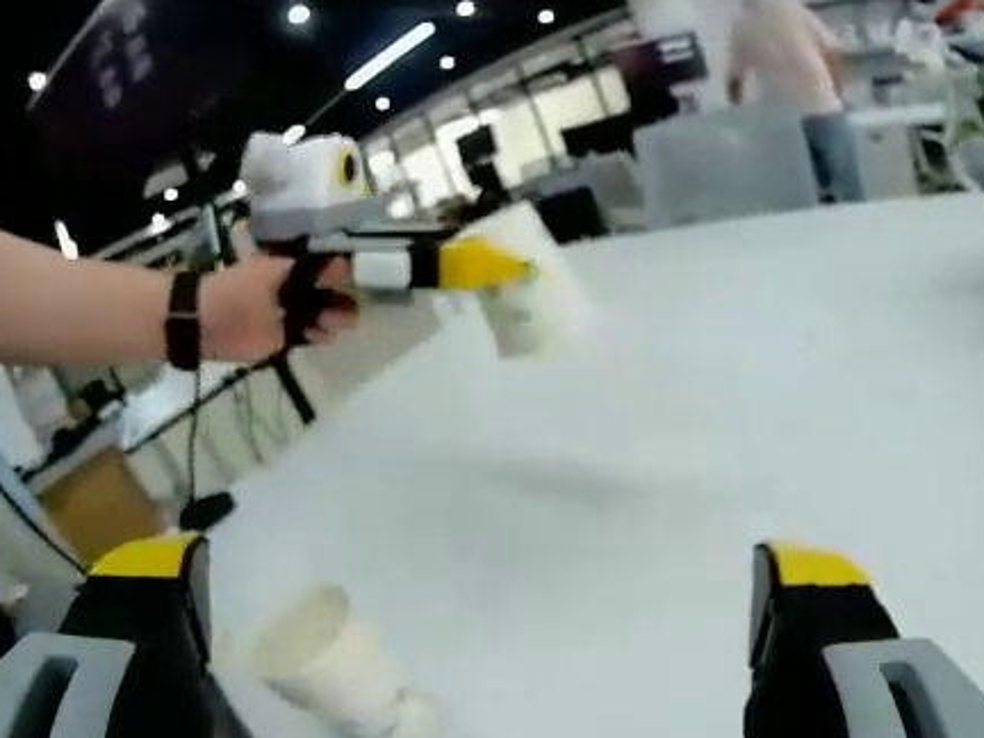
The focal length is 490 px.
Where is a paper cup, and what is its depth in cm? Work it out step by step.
Pixel: (538, 313)
Edges: (499, 213), (551, 347)
Size in pixels = √((551 − 499)² + (347 − 213)²) = 144 px
True size ≈ 8.7 cm
Distance = focal length × true size / size in pixels = 490 × 8.7 / 144 = 29.6 cm
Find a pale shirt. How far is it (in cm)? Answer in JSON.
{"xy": [777, 39], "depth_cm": 159.8}
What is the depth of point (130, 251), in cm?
486.1
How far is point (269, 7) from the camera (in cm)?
267.2
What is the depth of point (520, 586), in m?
0.32
